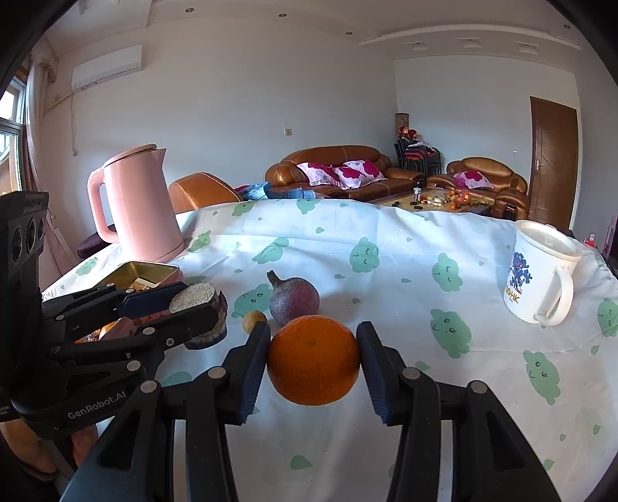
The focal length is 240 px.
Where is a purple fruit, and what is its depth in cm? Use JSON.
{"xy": [294, 297], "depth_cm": 21.3}
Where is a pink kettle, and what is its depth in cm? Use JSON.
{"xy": [146, 232], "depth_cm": 36.0}
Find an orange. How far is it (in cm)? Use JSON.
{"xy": [314, 360], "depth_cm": 9.7}
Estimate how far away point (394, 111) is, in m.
3.656
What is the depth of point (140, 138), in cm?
166.5
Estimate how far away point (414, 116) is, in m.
3.505
